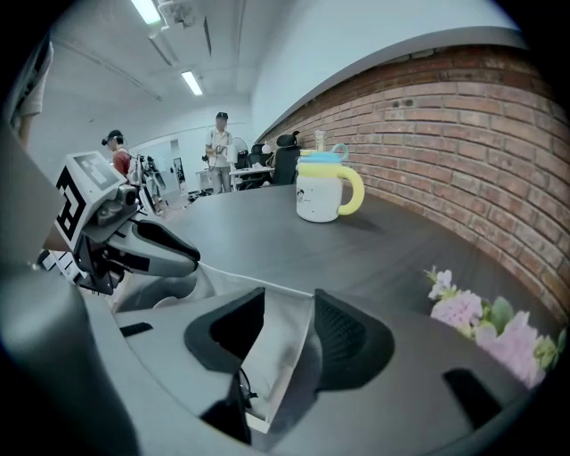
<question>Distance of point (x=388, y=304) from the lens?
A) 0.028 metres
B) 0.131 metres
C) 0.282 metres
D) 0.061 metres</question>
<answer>B)</answer>
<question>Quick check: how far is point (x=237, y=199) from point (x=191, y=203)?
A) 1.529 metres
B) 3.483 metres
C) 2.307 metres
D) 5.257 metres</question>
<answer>B)</answer>
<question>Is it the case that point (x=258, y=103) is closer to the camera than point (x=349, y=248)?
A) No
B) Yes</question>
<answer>A)</answer>
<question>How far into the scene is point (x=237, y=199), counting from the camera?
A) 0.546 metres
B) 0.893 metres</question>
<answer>A)</answer>
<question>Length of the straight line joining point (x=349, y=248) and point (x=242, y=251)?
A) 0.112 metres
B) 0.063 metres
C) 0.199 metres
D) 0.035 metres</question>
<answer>C)</answer>
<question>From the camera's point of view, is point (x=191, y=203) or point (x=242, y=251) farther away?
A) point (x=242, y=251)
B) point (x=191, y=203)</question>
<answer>B)</answer>
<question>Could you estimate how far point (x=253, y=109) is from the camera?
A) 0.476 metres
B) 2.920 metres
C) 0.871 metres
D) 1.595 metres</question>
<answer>B)</answer>
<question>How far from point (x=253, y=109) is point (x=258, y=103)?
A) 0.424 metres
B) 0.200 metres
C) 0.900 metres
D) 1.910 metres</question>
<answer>C)</answer>
